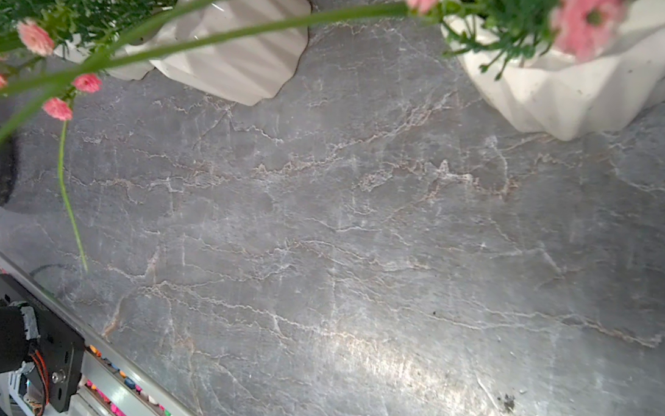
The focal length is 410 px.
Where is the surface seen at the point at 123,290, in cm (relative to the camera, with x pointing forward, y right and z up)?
(35.7, -17.9, -6.6)

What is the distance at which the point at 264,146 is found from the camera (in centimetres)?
27.7

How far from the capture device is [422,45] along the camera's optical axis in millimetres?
218

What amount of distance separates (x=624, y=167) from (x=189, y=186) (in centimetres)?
27.4

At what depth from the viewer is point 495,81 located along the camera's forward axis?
0.14 m

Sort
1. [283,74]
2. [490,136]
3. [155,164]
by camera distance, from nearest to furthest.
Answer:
1. [490,136]
2. [283,74]
3. [155,164]

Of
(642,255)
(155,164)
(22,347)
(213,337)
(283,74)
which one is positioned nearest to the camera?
(642,255)

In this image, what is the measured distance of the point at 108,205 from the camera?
38.0cm

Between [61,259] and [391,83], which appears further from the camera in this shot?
[61,259]

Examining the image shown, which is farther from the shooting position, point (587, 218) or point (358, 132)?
point (358, 132)

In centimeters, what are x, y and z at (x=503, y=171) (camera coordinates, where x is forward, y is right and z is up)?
(18.9, 8.0, 1.6)

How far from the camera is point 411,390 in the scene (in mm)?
206

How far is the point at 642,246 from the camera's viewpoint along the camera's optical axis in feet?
0.52

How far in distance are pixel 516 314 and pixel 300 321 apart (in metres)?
0.12

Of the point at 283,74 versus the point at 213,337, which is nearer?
the point at 283,74

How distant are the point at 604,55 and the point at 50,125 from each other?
0.51 m

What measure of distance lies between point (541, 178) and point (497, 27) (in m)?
0.11

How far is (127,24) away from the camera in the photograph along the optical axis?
18.9 cm

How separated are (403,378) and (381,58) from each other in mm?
162

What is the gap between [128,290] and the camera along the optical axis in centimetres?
35.3

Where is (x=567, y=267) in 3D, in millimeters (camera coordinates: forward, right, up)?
(171, 101, -24)

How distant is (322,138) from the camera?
25.1 centimetres

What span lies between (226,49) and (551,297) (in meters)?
0.20
